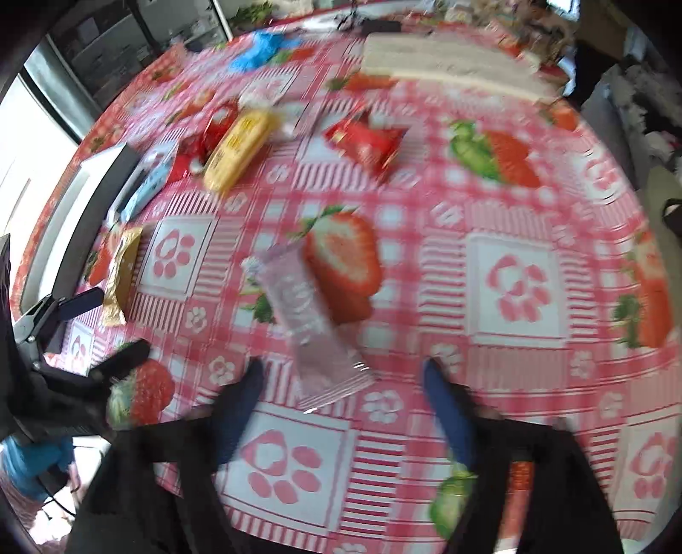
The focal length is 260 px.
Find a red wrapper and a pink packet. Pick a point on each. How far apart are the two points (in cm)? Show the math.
Red wrapper: at (365, 145), depth: about 15.8 cm
Pink packet: at (332, 370), depth: about 13.2 cm
Gap across the image: about 14.1 cm
Depth gap = 15.8 - 13.2 = 2.6 cm
Distance = sqrt(gap across the image^2 + depth gap^2) = sqrt(14.1^2 + 2.6^2) = 14.3 cm
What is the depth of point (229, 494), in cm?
11.3
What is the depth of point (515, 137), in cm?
17.6
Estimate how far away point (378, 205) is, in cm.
16.6
